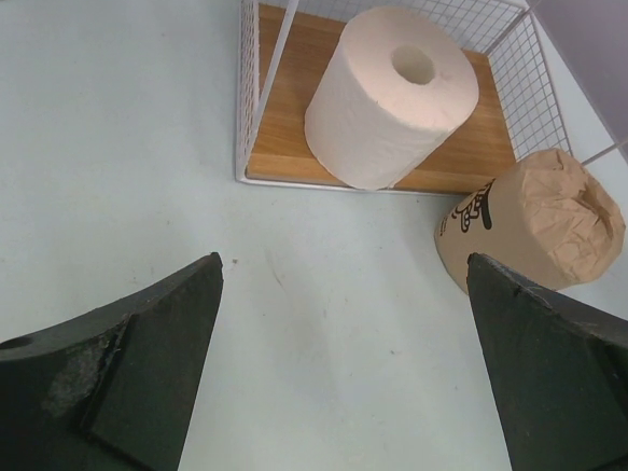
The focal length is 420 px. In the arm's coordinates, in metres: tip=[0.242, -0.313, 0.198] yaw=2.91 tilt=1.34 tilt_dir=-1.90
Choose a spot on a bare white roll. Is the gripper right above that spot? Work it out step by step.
Bare white roll: at (399, 88)
Where the gripper would land: (253, 341)
Error right in the picture: about 0.066 m
Error up in the picture: about 0.156 m
Picture right, in the arm's axes = (cos(yaw), sin(yaw)) = (cos(2.91), sin(2.91)) = (-0.973, 0.230)
Picture up, in the arm's axes = (-sin(yaw), cos(yaw)) = (-0.230, -0.973)
Move = error right * picture right + error up * picture up = 0.066 * (-0.973, 0.230) + 0.156 * (-0.230, -0.973) = (-0.100, -0.137) m
Goal = tip + move = (0.242, -0.313) + (-0.100, -0.137) = (0.142, -0.450) m
Distance to move = sqrt((-0.100)^2 + (-0.137)^2) = 0.170 m
Lined up (within 0.02 m)? 0.170 >= 0.02, so no
